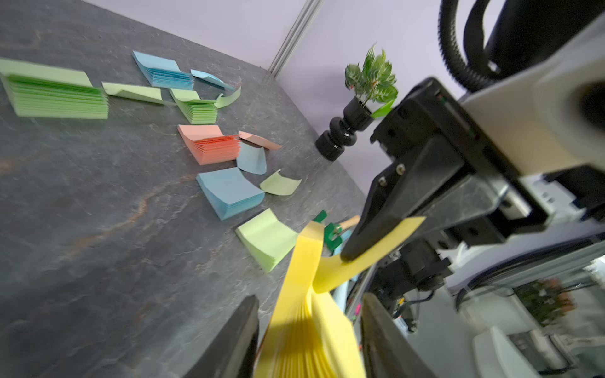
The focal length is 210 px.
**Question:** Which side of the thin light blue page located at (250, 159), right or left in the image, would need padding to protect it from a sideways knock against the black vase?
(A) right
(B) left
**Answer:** (A) right

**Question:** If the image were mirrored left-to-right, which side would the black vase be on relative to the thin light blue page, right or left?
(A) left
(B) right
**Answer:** (A) left

